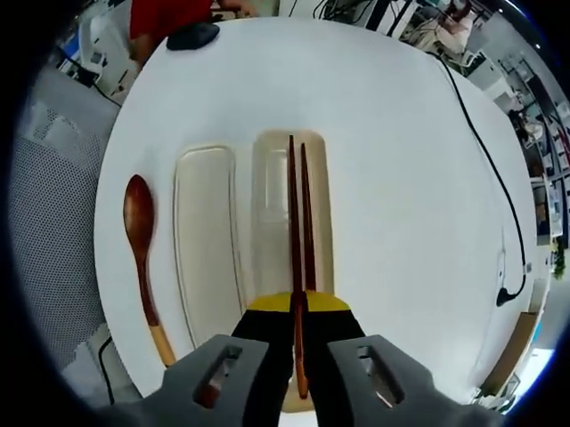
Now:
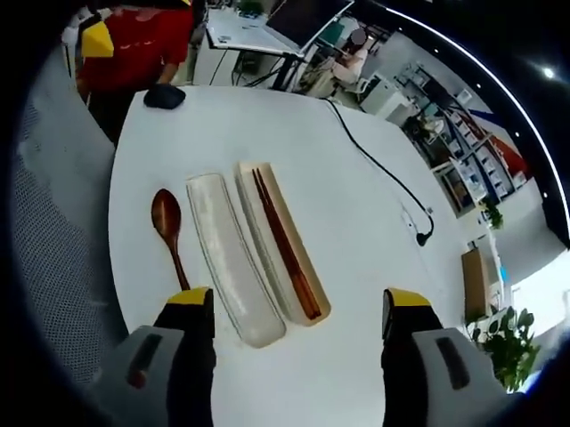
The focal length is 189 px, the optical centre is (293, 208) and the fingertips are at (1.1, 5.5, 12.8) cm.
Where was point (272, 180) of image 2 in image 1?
[322, 163]
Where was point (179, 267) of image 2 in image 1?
[143, 286]
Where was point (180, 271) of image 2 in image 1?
[146, 289]
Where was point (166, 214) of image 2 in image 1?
[139, 209]
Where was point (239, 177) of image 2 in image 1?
[261, 155]
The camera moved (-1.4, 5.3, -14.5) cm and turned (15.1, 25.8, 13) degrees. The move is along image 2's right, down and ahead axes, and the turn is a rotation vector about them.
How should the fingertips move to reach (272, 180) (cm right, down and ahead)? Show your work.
In image 1: (322, 163)
Lens distortion: small
Corrected for the turn = (322, 163) rotated by (-15.1, -25.8, -13) degrees = (230, 218)
Shift in x = 230 - 272 = -42 px
Pixels from centre = 230 - 293 = -63 px
Depth = (focal length · move right - pixels from centre · move ahead) / shift = (189 · (-1.4) - (-63) · (-14.5)) / (-42) = (-264.6 - 913.5) / (-42) = -1178.1 / (-42) = 28.0 cm
Right of the camera = (x - centre x) · depth / focal length = (272 - 293) · 28.0 / 189 = -3.1 cm
Down from the camera = (y - centre y) · depth / focal length = (180 - 208) · 28.0 / 189 = -4.1 cm
Offset = (right, down, depth) - fingertips = (-3.1, -4.1, 28.0) - (1.1, 5.5, 12.8) = (-4.2, -9.6, 15.2) cm
Would closing now pinch that exact spot? no
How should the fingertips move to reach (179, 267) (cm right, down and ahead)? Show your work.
In image 1: (143, 286)
Lens distortion: too large to triangulate
Estimated depth ≈ 17.7 cm
Right of the camera ≈ -12.8 cm
Down from the camera ≈ 6.8 cm
Offset = (right, down, depth) - fingertips = (-12.8, 6.8, 17.7) - (1.1, 5.5, 12.8) = (-13.9, 1.3, 4.9) cm
Would closing now pinch that exact spot? no
